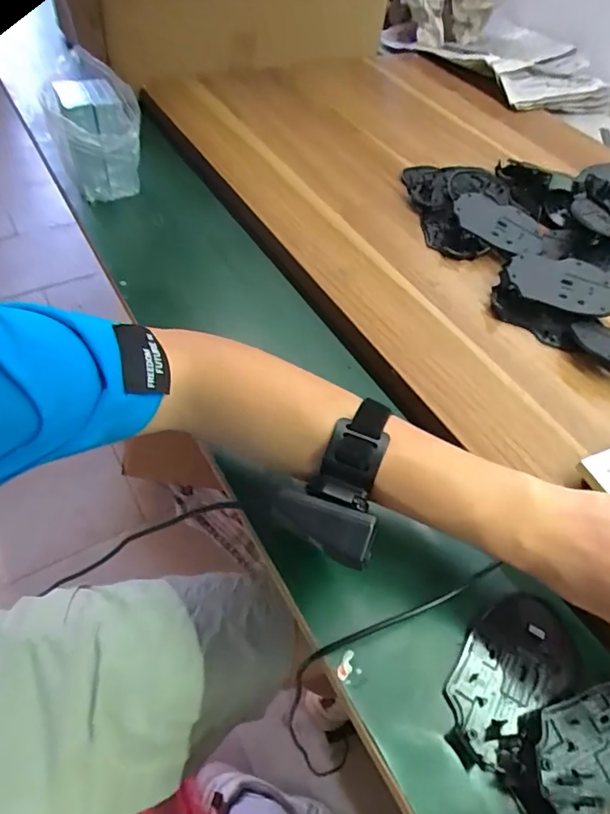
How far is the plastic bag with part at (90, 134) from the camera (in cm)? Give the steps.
Edge pixels: (72, 47), (123, 199)
Real size ≈ 19.4 cm
Size in pixels = √((123 - 72)² + (199 - 47)²) = 160 px
Focal length ≈ 520 px
Depth = focal length × real size / size in pixels = 520 × 19.4 / 160 = 63.0 cm
